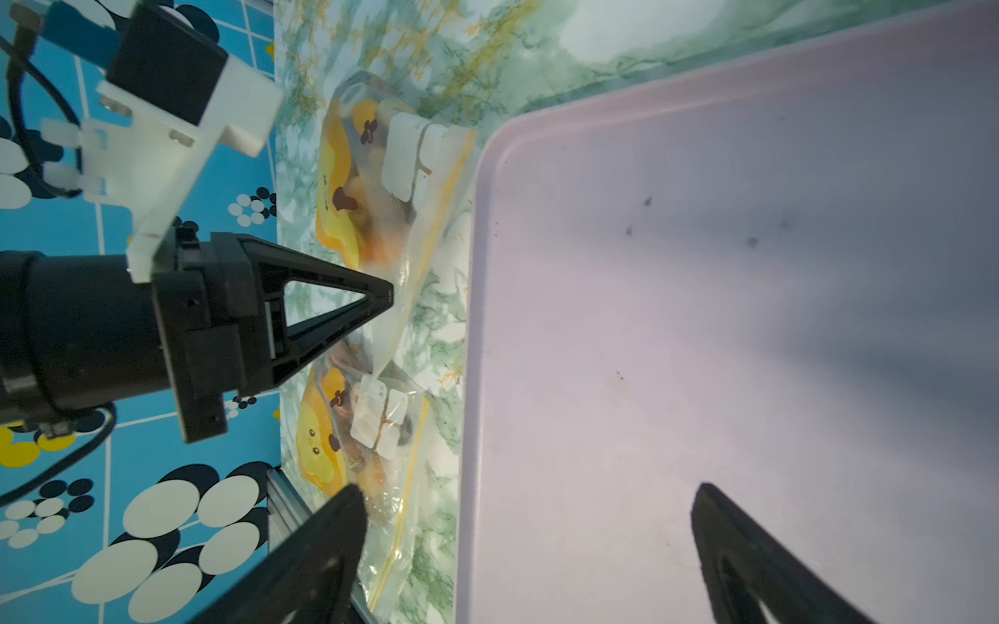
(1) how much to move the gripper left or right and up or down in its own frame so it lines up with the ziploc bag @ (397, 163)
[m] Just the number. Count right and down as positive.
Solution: [-0.090, -0.062]
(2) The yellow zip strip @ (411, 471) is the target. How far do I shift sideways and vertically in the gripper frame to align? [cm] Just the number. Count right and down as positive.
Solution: [-9.0, 15.5]
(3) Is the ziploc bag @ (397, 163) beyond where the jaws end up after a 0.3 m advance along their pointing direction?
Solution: Nope
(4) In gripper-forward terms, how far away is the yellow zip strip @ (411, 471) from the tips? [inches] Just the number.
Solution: 5.4
